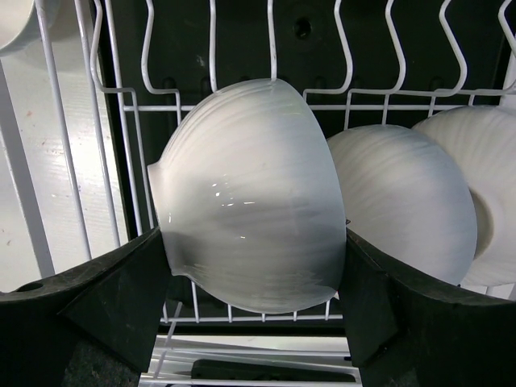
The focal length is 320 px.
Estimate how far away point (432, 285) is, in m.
0.078
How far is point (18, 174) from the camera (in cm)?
15.1
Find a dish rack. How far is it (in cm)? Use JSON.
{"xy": [350, 100], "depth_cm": 24.3}
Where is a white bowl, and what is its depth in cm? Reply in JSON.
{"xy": [246, 193], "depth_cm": 11.5}
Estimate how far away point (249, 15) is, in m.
0.235
